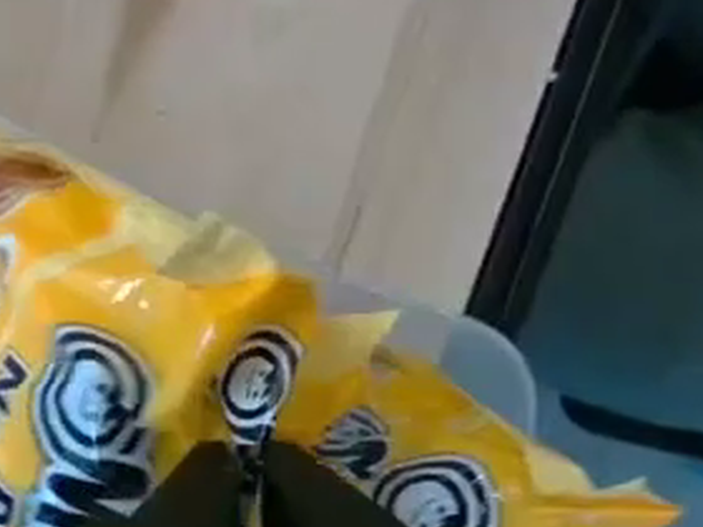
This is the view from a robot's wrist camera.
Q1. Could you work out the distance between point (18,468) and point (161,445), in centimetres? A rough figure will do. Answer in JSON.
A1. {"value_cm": 2}

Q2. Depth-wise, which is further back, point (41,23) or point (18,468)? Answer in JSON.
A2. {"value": "point (41,23)"}

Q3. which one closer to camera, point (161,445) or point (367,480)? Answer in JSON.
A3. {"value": "point (161,445)"}

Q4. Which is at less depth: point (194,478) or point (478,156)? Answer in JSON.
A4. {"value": "point (194,478)"}

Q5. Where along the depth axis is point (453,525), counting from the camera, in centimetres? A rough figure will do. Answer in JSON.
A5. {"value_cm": 13}

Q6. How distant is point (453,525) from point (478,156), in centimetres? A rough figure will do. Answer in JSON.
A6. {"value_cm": 15}

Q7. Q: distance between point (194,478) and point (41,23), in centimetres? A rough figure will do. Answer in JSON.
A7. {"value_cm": 15}

